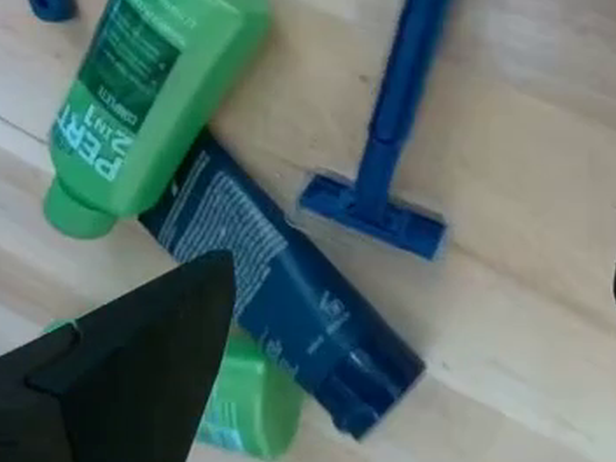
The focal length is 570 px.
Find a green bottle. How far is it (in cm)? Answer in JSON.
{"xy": [186, 16], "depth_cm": 13.3}
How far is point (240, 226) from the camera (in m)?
0.163
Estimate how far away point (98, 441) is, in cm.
6.4
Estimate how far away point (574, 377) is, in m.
0.157
